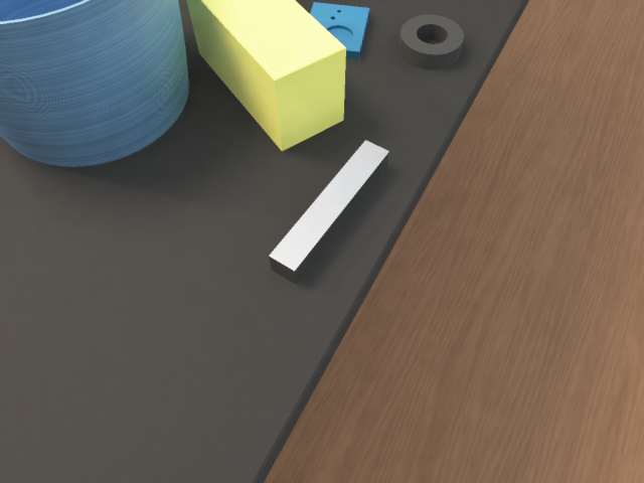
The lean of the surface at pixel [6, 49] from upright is 1 degree.
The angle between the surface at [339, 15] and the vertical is 89 degrees.
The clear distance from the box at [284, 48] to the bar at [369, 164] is 4.7 centimetres.
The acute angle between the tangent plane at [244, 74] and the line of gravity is 0 degrees.
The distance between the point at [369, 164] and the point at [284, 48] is 11.9 centimetres.
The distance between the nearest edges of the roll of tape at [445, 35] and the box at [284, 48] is 10.3 centimetres.
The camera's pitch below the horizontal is 58 degrees.
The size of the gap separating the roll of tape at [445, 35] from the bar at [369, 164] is 13.4 centimetres.
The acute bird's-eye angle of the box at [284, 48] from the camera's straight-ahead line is 33 degrees.
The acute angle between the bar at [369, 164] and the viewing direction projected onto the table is 34 degrees.
